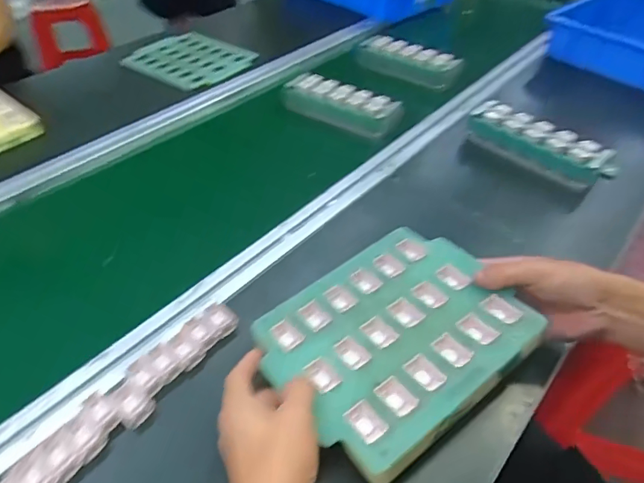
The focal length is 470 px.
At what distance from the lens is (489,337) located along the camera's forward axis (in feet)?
1.317

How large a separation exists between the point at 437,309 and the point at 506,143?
1.223ft

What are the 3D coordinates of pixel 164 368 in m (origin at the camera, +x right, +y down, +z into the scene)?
(-0.148, 0.119, 0.437)

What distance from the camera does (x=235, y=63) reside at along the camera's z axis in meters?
0.930

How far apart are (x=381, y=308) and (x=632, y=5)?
2.924 ft

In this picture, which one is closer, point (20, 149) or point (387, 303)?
point (387, 303)

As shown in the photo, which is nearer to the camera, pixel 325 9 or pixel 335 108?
pixel 335 108

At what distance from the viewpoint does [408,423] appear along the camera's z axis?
34.9cm

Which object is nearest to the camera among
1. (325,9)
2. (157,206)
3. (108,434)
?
(108,434)

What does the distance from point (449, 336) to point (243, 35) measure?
1.244m

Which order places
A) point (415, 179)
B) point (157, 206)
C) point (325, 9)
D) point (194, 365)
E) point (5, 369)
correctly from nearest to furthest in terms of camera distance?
point (194, 365) → point (5, 369) → point (415, 179) → point (157, 206) → point (325, 9)

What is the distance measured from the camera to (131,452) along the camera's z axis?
0.387 meters

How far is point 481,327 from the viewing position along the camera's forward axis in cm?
40.8

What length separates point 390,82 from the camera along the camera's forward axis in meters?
0.916

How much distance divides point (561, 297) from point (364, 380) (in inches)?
7.55

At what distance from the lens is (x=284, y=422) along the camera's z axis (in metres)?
0.328

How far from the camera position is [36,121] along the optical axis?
72.8cm

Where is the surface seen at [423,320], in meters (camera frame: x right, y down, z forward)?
(0.090, 0.070, 0.415)

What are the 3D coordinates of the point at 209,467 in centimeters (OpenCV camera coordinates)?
(-9.7, 19.4, 39.9)

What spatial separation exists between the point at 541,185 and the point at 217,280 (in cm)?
47.3

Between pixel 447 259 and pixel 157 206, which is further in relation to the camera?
pixel 157 206

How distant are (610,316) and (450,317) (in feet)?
0.450

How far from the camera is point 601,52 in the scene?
0.872 m
